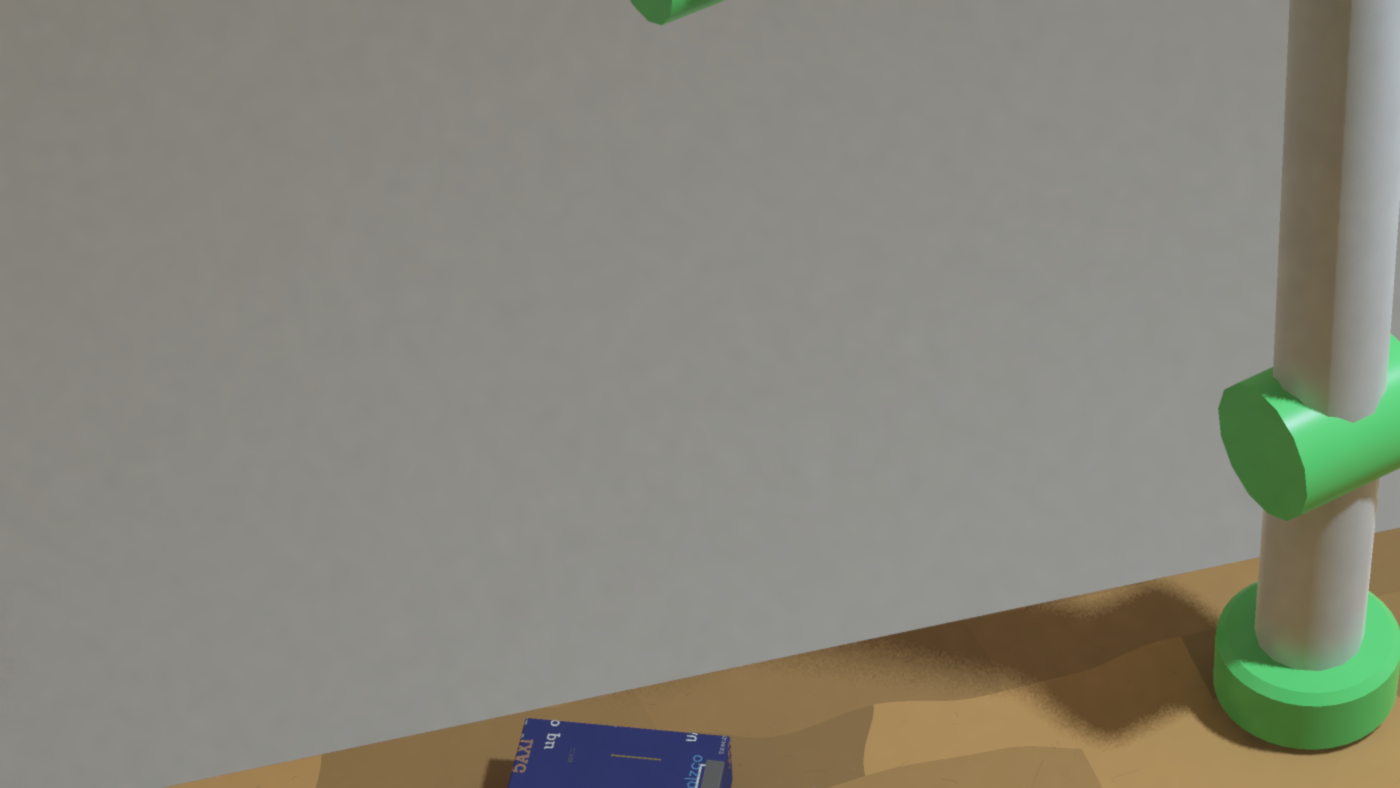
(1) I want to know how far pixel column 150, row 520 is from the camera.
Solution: 9.8 feet
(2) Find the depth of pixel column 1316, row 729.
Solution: 5.5 feet
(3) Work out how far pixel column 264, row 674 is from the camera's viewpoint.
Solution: 9.4 feet
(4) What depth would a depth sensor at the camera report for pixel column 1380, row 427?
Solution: 5.2 feet
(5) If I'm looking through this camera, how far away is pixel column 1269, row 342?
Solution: 10.1 feet
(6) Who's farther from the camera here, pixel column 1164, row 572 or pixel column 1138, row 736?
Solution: pixel column 1164, row 572
